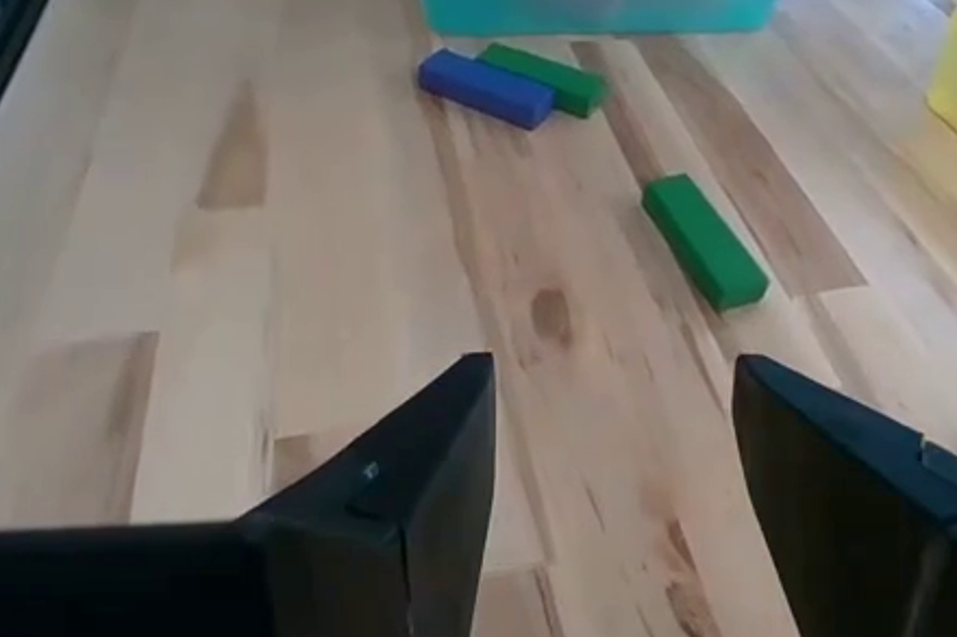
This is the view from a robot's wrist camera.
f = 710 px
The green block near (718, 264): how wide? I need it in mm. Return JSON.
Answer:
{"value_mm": 29}
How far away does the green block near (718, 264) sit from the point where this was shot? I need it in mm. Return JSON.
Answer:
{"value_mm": 312}
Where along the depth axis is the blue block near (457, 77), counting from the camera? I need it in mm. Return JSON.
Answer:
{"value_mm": 392}
